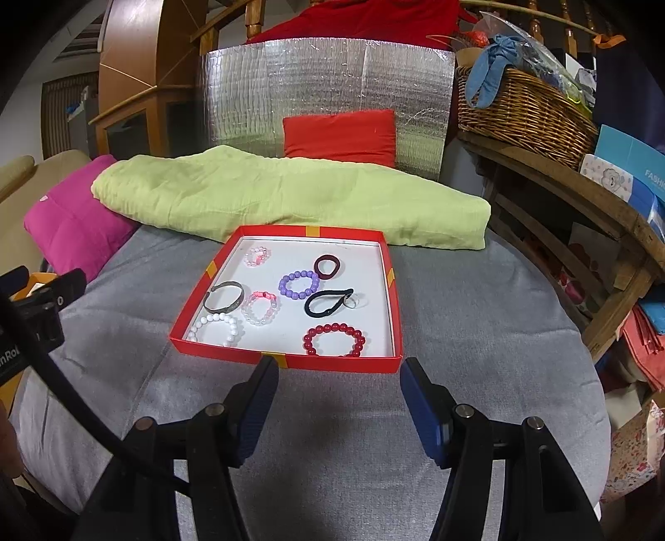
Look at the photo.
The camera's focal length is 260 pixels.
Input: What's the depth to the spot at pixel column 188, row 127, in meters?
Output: 0.770 m
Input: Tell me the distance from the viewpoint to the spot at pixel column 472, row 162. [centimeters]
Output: 86.4 cm
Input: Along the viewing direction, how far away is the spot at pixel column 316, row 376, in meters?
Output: 0.256 m
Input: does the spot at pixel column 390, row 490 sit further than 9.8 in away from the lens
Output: nope
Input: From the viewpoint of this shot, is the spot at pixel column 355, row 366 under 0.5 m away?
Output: yep
